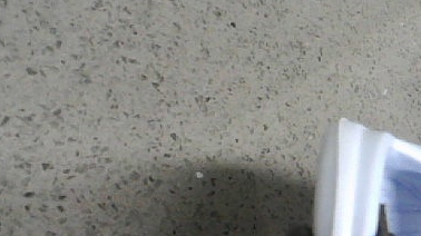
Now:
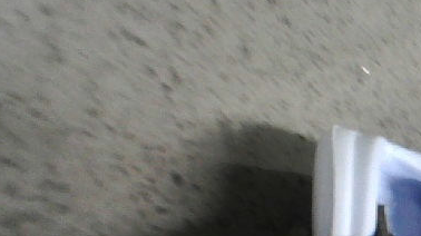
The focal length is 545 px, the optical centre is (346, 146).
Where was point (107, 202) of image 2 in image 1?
[139, 156]
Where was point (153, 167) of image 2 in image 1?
[162, 134]
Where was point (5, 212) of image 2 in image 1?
[84, 167]
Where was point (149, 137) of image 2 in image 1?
[156, 117]
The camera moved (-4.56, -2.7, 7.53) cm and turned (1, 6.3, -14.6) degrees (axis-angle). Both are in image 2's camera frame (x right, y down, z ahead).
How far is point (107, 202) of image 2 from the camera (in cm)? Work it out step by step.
Same point in image 1: (139, 156)
Lens distortion: small
Without the rotation = (139, 156) rotated by (-1, -6.3, 14.6) degrees = (71, 103)
Disparity in y = 103 - 202 = -99 px
Pixels from centre = 103 - 146 = -43 px
Depth = (focal length · move down - pixels from centre · move ahead) / disparity = (545 · (-2.7) - (-43) · 7.53) / (-99) = (-1471.5 - (-323.79)) / (-99) = -1147.71 / (-99) = 11.6 cm
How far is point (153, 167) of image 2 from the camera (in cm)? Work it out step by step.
Same point in image 1: (162, 134)
Lens distortion: small
Without the rotation = (162, 134) rotated by (-1, -6.3, 14.6) degrees = (102, 87)
Disparity in y = 87 - 167 = -80 px
Pixels from centre = 87 - 146 = -59 px
Depth = (focal length · move down - pixels from centre · move ahead) / disparity = (545 · (-2.7) - (-59) · 7.53) / (-80) = (-1471.5 - (-444.27)) / (-80) = -1027.23 / (-80) = 12.8 cm
